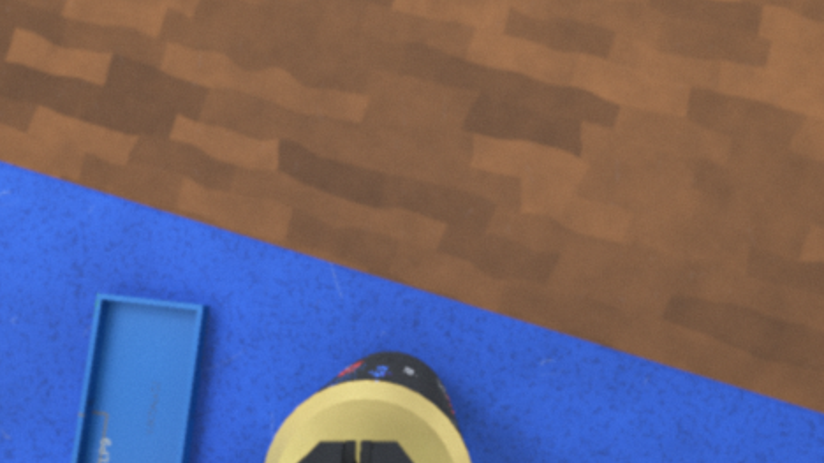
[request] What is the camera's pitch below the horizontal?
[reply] 83 degrees
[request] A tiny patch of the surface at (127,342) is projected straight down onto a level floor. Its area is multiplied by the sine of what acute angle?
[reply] 90 degrees
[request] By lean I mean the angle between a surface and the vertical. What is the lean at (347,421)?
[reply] 90 degrees
